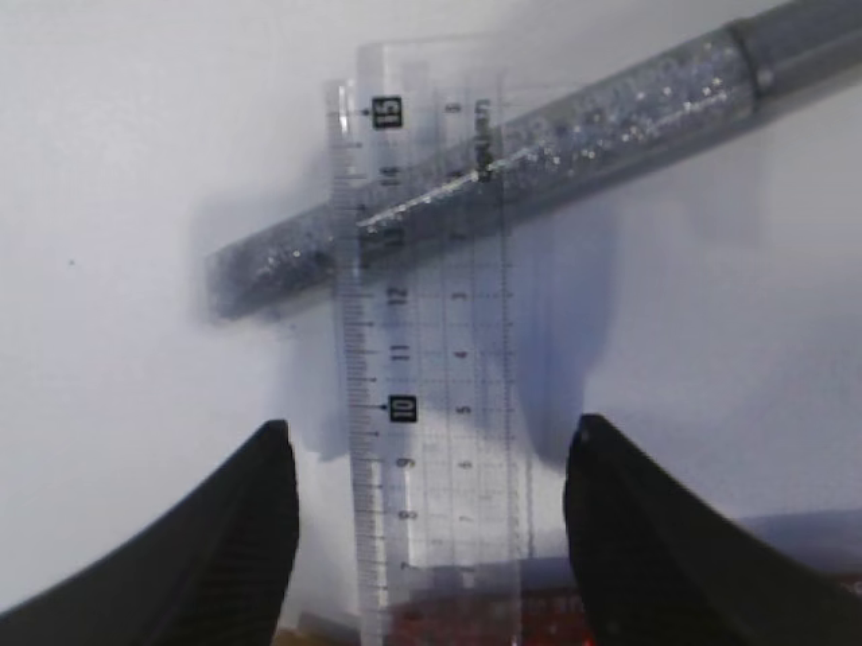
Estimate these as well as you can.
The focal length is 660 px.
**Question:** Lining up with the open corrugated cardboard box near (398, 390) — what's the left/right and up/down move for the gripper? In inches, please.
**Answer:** open corrugated cardboard box not visible

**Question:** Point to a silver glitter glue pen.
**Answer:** (566, 135)

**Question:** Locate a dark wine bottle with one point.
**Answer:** can't see any dark wine bottle

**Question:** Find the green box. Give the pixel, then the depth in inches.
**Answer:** not in frame

